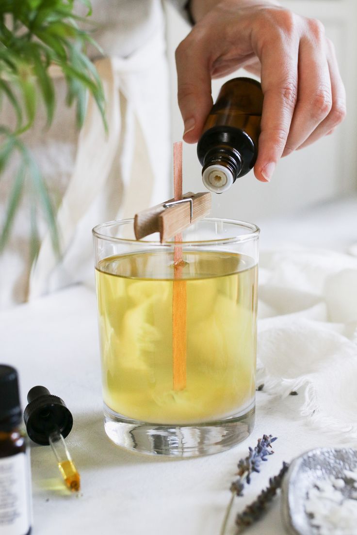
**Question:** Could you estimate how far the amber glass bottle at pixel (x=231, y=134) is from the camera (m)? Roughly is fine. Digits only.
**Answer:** 0.42

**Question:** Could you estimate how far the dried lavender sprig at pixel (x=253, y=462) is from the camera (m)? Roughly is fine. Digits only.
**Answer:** 0.37

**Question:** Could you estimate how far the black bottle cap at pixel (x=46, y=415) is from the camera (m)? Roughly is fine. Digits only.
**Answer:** 0.39

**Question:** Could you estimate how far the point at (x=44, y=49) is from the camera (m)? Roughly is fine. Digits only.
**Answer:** 0.35

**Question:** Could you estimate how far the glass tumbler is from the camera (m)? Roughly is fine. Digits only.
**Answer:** 0.37

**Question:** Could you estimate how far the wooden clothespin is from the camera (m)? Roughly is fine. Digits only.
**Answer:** 0.36

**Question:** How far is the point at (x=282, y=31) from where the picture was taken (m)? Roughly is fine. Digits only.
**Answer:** 0.45

